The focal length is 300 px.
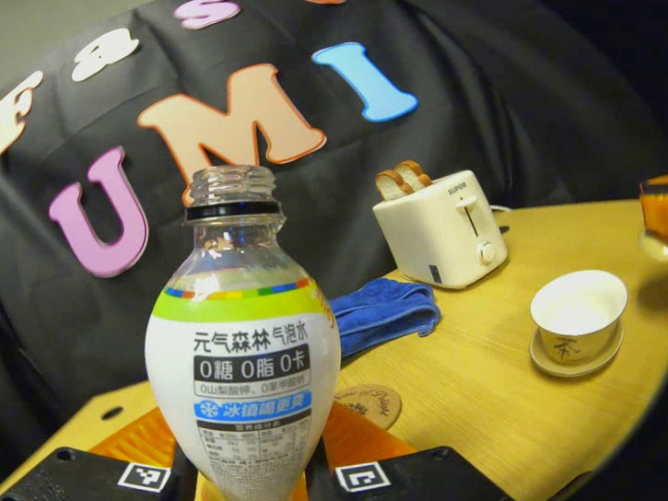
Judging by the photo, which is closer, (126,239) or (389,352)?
(389,352)

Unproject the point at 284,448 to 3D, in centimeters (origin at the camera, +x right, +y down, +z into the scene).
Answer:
(-1.0, 6.8, 7.0)

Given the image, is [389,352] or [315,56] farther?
[315,56]

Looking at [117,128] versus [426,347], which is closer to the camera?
[426,347]

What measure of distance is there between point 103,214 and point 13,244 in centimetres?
35.5

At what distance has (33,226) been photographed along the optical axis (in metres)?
0.521

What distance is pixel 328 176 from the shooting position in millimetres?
694

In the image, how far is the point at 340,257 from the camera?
733 mm

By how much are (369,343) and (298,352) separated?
336 mm

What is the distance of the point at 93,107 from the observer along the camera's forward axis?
21.03 inches

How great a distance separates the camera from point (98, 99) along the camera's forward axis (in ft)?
1.755

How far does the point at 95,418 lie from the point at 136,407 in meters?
0.125

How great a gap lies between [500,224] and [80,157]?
1.131 m

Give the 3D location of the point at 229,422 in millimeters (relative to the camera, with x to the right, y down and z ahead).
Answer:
(-24, 51, 62)

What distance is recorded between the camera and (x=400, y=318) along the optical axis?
1.245ft

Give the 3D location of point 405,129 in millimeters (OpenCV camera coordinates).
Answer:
(209, -359, 715)

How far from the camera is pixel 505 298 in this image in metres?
0.364

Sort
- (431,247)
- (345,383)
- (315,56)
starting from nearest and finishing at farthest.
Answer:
(345,383) < (431,247) < (315,56)

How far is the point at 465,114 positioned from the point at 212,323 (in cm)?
90.8

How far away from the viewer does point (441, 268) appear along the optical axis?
45.4 centimetres

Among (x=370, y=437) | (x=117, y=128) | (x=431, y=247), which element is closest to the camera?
(x=370, y=437)

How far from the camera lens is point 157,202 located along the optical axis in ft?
1.987

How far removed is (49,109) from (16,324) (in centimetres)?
79.4
